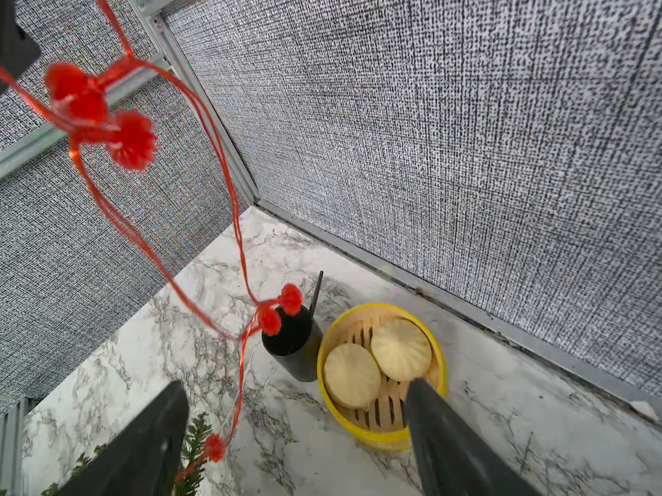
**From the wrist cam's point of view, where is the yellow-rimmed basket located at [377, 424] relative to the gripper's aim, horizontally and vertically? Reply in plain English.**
The in-plane displacement between the gripper axis and the yellow-rimmed basket amounts to 10.0 centimeters right and 26.4 centimeters down.

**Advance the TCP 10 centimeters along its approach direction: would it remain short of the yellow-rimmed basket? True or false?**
True

